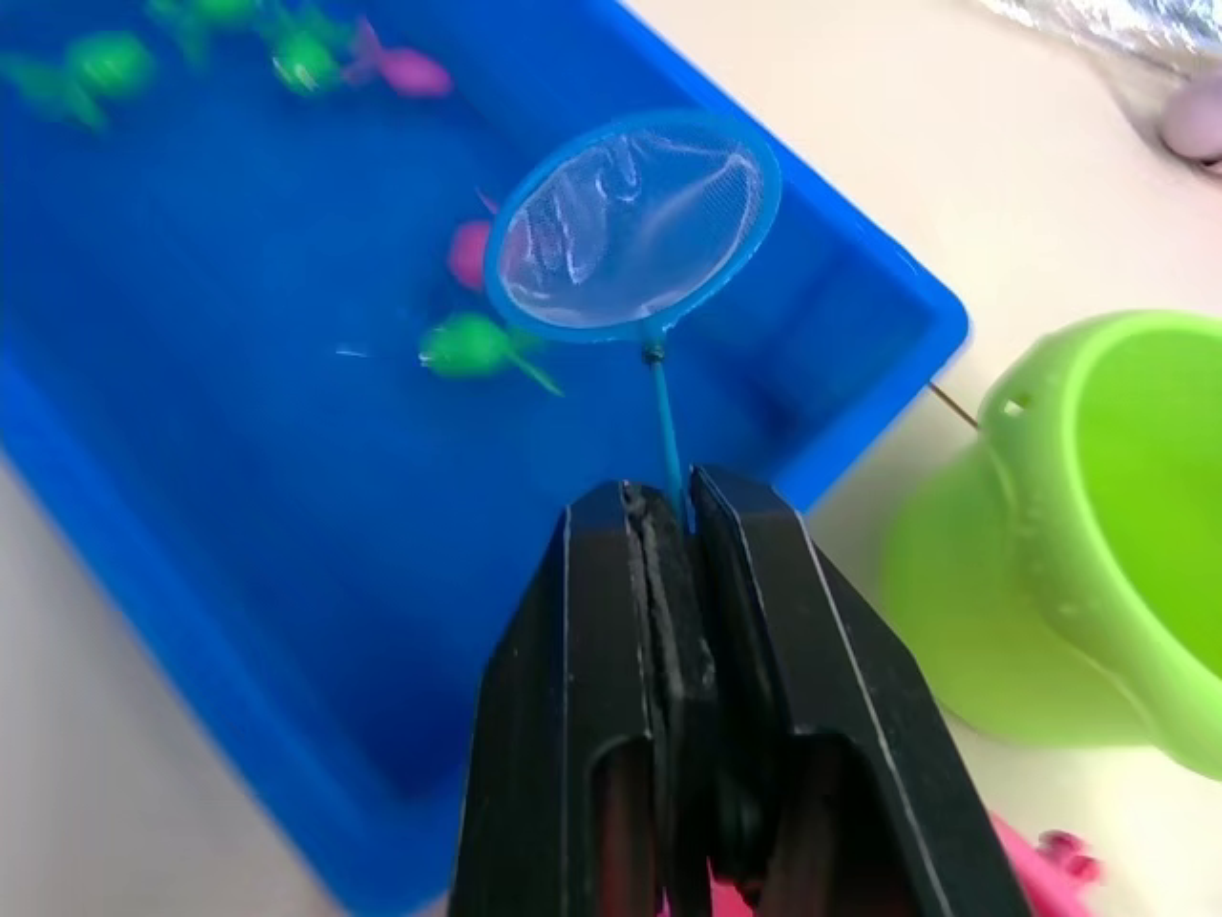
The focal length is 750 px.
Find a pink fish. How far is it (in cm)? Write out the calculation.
Position in the image: (413, 75)
Opposite edges: (354, 49), (450, 76)
Span in pixels = √((450 − 354)² + (76 − 49)²) = 100 px
Real span ≈ 3.4 cm
Distance from the camera = focal length × real span ÷ span in pixels = 750 × 3.4 ÷ 100 = 25.5 cm
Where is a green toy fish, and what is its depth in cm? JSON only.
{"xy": [107, 65], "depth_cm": 22.7}
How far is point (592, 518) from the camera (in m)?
0.076
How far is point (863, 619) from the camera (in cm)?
6.4
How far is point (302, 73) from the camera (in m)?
0.247
